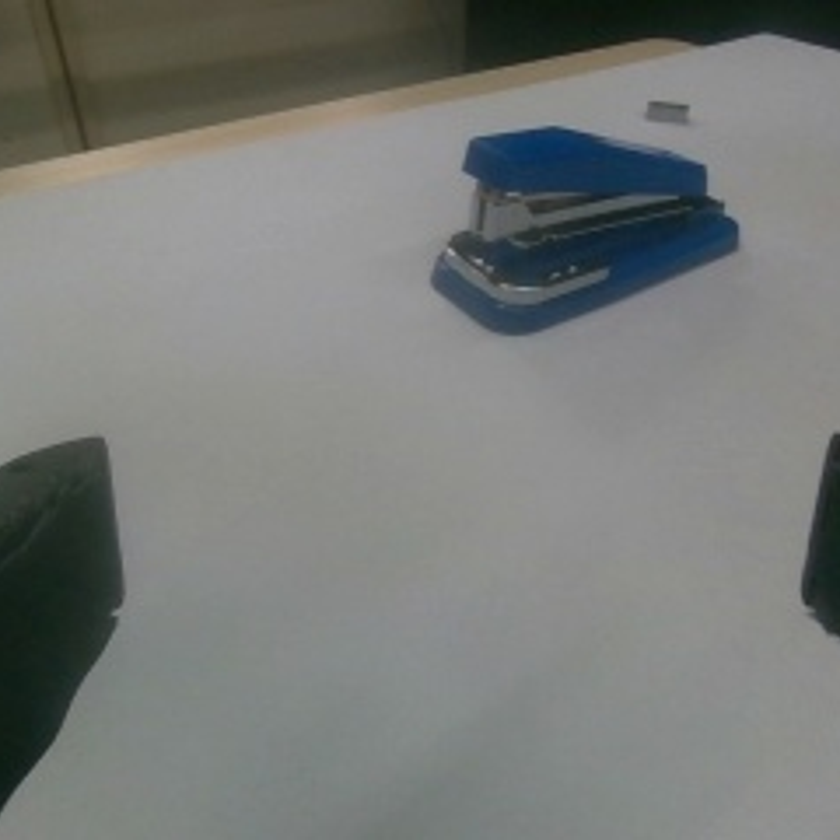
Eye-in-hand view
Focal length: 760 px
Hey, how wide's the blue stapler in m?
0.069 meters.
what depth is the blue stapler at
Answer in m.
0.295 meters.
How long is the blue stapler in actual size in m?
0.112 meters.
